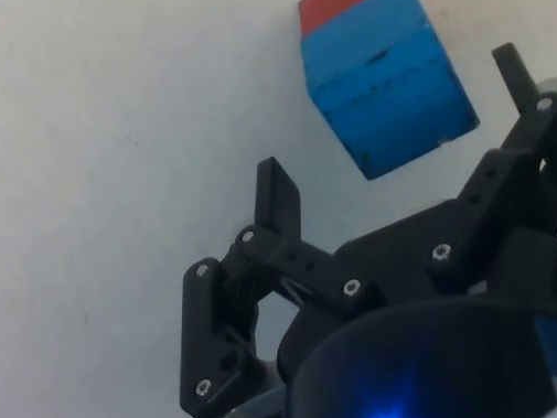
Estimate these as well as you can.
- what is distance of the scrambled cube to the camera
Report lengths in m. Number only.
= Not in view
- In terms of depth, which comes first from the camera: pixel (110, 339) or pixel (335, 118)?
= pixel (335, 118)
